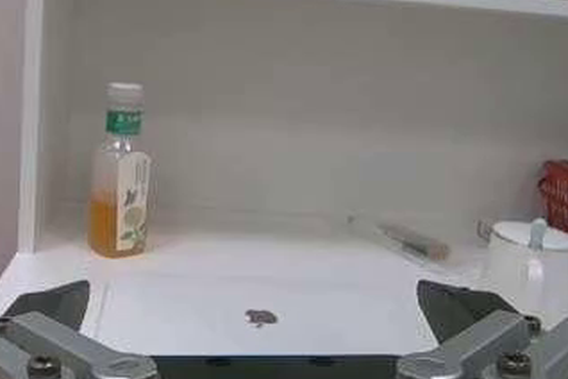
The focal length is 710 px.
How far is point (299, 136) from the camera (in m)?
1.062
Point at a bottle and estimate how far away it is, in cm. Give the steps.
Location: (122, 168)
Opposite edges: (115, 257), (126, 84)
Apparent size = sqrt((126 - 115)^2 + (257 - 84)^2) = 173 px
Real size ≈ 20.4 cm
Distance from the camera = focal length * real size / apparent size = 710 * 20.4 / 173 = 83.7 cm
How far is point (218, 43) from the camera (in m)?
1.030
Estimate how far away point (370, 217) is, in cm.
106.1
